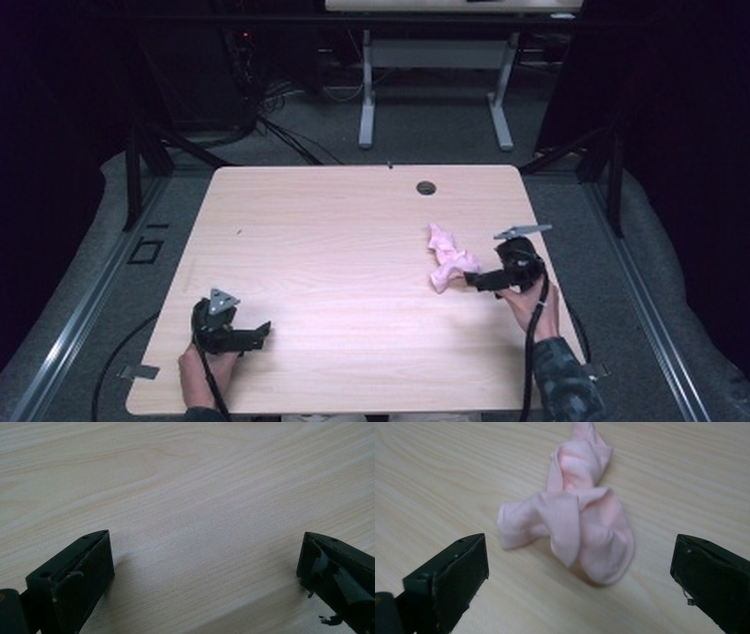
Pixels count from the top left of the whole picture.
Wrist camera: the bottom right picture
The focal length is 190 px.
**What's the range from the camera to the surface at (503, 501)? A rough figure will do. Reply in plain English.**
I'd say 20 cm.

**Compared to the surface at (728, 555), how much farther from the lens is the surface at (635, 591)? A rough figure will do. Reply in plain English.**
Close to 9 cm.

**ok so the surface at (655, 619) and the surface at (483, 515), which one is further away from the camera in this shot
Reply in plain English.**
The surface at (483, 515) is farther.

**Using depth, how far is the surface at (503, 501) from the surface at (655, 619)? A rough figure will do. Reply in plain English.**
My estimate is 17 cm.

